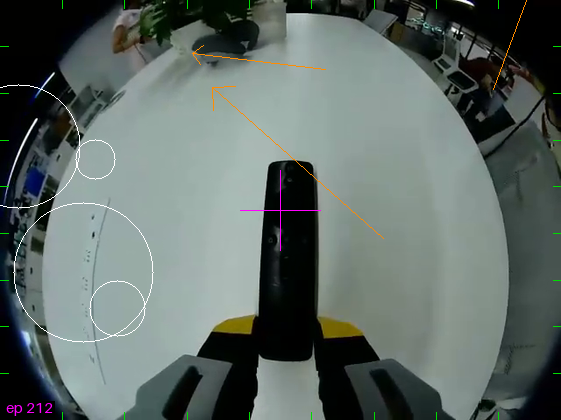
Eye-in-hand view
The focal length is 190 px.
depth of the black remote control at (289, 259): 119 millimeters
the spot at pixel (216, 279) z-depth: 136 millimeters
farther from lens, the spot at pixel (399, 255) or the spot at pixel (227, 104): the spot at pixel (227, 104)
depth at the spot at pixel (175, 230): 150 millimeters
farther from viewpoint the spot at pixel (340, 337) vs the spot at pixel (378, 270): the spot at pixel (378, 270)
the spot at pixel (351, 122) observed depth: 180 millimeters
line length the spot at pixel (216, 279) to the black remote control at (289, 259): 64 millimeters
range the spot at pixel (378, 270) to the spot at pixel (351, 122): 160 millimeters
